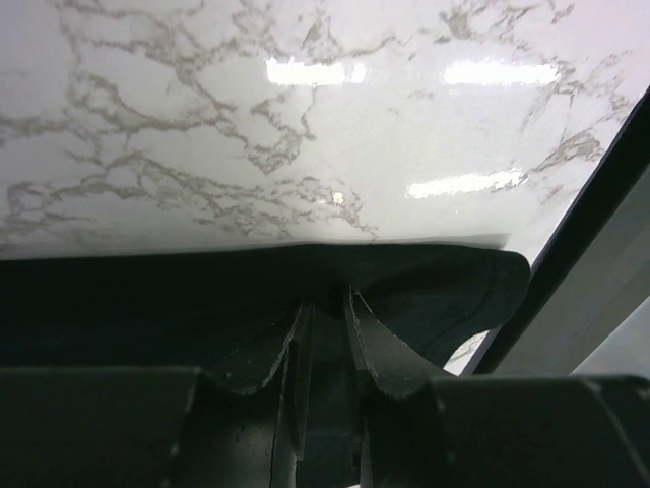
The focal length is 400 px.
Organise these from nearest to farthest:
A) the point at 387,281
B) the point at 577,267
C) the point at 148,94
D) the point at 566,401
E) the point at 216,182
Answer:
the point at 566,401, the point at 148,94, the point at 216,182, the point at 387,281, the point at 577,267

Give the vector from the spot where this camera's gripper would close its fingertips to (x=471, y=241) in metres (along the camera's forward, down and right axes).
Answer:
(0.018, -0.020, 0.061)

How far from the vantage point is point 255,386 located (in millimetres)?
61

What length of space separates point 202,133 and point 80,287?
5.5 centimetres

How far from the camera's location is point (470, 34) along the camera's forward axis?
103 millimetres

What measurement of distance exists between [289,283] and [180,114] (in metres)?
0.07

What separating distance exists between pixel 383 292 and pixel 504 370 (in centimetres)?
18.9

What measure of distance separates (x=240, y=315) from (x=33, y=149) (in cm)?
7.5

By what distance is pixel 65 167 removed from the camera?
0.290 ft

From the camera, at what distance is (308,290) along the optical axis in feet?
0.46

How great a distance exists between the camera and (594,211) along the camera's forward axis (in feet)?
0.62

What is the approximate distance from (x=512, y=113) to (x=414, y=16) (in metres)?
0.05

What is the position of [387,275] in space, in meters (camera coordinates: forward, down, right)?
(0.152, 0.011, 0.022)

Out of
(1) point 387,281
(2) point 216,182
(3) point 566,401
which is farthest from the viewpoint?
(1) point 387,281

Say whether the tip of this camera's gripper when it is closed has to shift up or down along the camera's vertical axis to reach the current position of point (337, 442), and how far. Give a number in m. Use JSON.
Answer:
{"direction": "down", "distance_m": 0.083}

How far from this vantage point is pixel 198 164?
9.9 centimetres

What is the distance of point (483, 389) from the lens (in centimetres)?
3.3

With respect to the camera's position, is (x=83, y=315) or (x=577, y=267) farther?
(x=577, y=267)

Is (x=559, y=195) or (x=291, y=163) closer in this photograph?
(x=291, y=163)

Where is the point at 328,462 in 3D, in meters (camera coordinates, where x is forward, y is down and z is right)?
(0.216, 0.118, -0.001)

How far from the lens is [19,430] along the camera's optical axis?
0.101 feet

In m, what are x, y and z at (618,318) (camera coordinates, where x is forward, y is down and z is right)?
(0.299, 0.056, 0.218)

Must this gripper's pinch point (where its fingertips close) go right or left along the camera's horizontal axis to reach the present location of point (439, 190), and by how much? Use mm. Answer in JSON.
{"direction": "right", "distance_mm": 39}

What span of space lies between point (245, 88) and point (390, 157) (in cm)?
4.9

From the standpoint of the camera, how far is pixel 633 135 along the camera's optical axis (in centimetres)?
16.1

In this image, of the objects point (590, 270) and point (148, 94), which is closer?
point (148, 94)

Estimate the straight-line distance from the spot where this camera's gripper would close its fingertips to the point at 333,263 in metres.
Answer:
0.02
